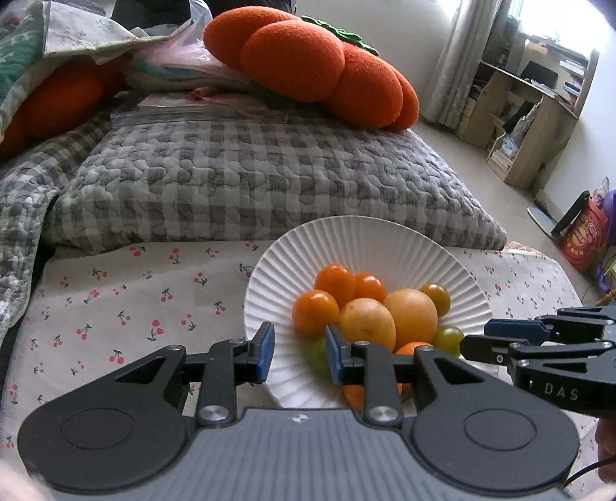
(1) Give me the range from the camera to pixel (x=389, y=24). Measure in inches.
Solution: 58.4 inches
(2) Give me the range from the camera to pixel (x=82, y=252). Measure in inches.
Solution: 9.4 inches
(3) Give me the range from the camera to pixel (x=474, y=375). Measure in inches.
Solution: 2.8 inches
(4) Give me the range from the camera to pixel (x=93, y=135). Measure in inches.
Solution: 12.9 inches
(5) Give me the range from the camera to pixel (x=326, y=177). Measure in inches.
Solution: 11.3 inches
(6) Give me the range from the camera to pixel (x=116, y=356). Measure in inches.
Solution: 7.4 inches
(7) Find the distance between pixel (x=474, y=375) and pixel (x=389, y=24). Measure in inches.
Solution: 93.3 inches
